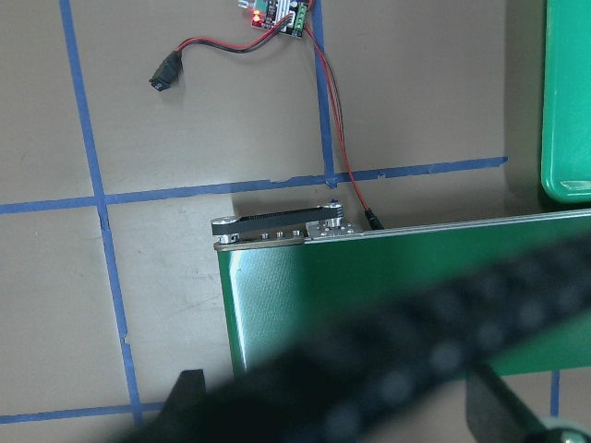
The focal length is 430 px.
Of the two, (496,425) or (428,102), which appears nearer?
(496,425)

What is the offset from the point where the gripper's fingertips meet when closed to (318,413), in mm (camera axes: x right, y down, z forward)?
(-5, 16, 6)

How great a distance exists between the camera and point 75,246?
1.478ft

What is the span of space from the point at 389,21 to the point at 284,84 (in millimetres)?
118

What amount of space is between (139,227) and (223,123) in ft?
0.46

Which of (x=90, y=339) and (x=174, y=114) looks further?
(x=90, y=339)

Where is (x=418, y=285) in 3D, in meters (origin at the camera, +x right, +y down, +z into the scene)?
(0.109, 0.056, 0.388)

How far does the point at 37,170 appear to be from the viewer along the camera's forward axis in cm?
43.6

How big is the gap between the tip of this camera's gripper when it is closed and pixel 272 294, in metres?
0.23

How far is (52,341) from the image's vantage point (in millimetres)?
468

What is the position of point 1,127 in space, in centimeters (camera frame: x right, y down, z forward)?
(-29.8, -9.6, 42.8)

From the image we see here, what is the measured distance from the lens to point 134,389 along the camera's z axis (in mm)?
481

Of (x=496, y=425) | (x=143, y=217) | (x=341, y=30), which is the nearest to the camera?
(x=496, y=425)

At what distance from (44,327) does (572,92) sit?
60.5cm

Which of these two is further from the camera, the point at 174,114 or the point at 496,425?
the point at 174,114

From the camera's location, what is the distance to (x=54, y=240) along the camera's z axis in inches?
17.67

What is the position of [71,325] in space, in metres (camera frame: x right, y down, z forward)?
(-0.247, 0.111, 0.466)

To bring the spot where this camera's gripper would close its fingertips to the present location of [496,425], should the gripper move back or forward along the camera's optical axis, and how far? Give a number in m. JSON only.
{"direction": "back", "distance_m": 0.039}

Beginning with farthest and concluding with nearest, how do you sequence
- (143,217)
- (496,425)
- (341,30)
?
1. (143,217)
2. (341,30)
3. (496,425)

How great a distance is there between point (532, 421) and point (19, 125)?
0.49m

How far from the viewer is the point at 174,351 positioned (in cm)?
47.4

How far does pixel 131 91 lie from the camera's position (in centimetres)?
42.4

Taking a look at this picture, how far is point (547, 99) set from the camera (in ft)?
1.35

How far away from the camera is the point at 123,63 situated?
419 millimetres

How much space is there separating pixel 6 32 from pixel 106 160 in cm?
15.1

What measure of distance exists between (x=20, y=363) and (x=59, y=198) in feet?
0.63

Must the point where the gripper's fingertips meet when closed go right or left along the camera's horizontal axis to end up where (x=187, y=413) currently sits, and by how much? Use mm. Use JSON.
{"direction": "left", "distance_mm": 45}
